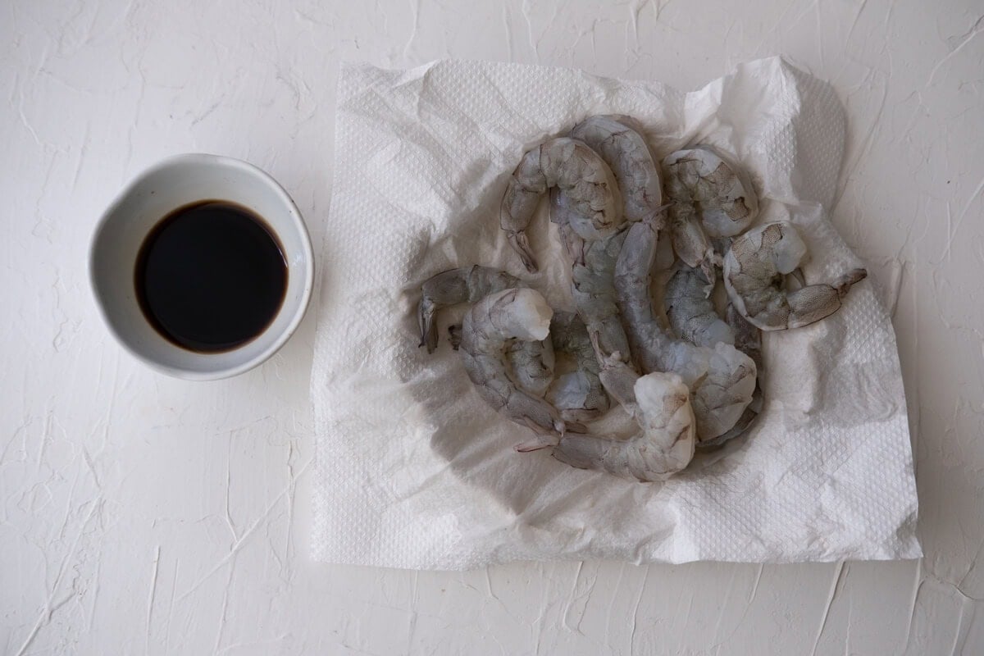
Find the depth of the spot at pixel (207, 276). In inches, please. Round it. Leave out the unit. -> 14
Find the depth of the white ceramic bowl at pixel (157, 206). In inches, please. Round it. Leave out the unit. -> 14
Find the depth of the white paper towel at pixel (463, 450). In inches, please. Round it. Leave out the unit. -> 15
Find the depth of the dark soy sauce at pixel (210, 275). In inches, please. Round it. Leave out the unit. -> 14
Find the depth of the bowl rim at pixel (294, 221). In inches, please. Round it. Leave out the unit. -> 14
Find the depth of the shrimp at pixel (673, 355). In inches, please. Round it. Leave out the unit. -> 15
